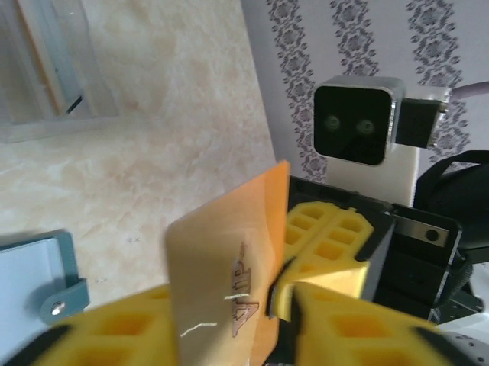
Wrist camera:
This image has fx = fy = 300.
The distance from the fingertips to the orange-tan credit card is 0.026 meters.
